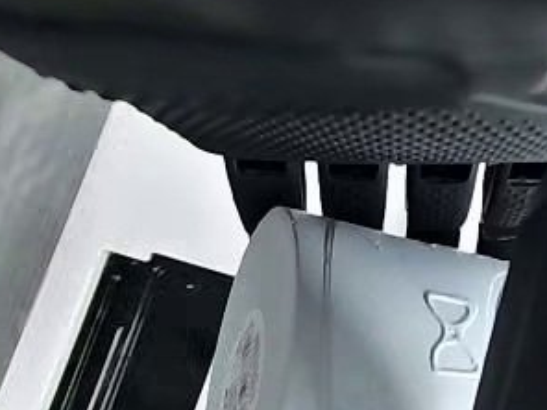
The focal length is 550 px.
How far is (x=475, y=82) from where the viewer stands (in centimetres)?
5.2

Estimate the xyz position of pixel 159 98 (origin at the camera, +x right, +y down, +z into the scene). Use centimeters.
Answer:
(-1.2, -1.1, 7.0)

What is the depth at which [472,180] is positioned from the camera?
0.366 feet

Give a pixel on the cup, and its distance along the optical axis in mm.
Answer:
[337, 390], 84 mm

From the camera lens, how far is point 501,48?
0.158ft

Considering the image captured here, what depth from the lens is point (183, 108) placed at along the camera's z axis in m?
0.082

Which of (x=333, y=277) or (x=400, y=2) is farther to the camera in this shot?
(x=333, y=277)

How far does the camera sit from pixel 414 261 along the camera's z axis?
9.9 cm

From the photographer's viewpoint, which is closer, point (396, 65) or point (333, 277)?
point (396, 65)

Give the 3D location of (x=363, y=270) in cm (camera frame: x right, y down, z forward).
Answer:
(1.6, 1.1, 9.5)

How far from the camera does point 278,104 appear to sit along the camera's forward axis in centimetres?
6.9

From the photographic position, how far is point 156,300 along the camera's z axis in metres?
0.909

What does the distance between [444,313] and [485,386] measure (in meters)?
0.036

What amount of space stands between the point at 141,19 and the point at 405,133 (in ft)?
0.117

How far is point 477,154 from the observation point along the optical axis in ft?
0.256

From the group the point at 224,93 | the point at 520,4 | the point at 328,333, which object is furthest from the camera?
the point at 328,333
